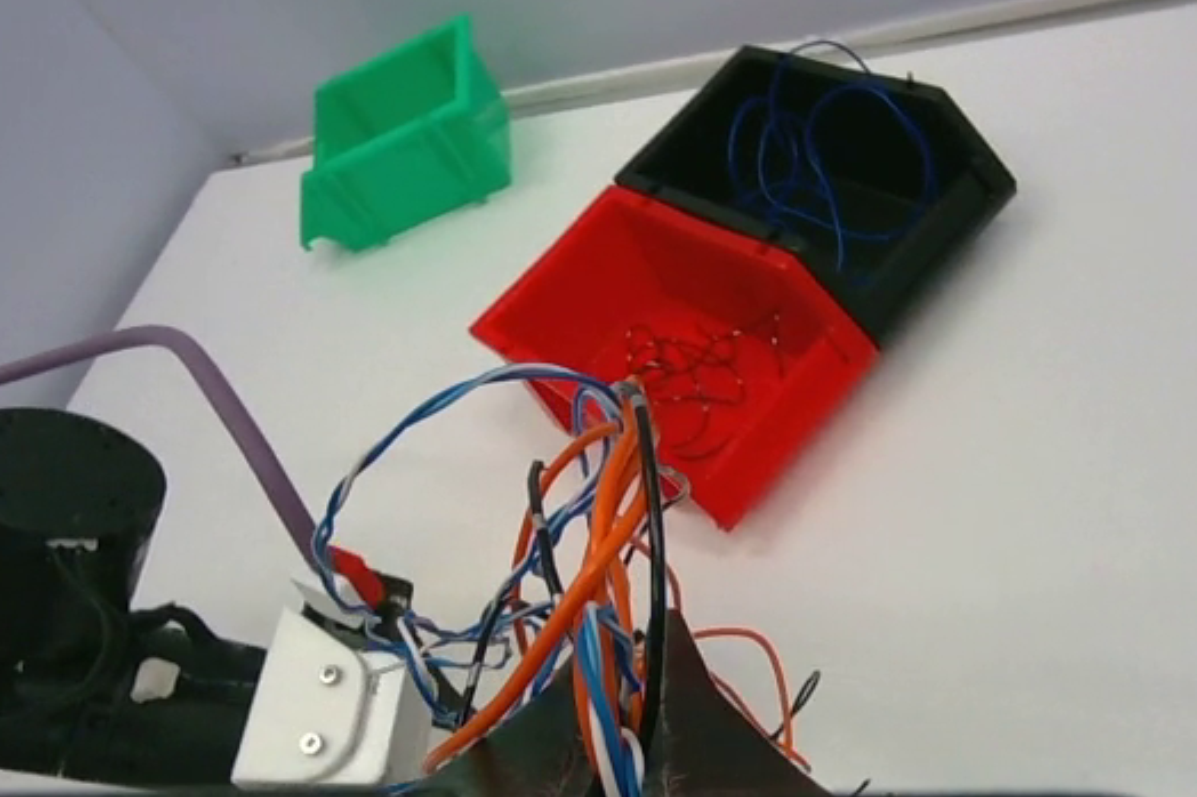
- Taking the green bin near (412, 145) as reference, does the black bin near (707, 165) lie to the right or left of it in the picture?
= right
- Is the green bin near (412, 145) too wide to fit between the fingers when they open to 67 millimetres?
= yes
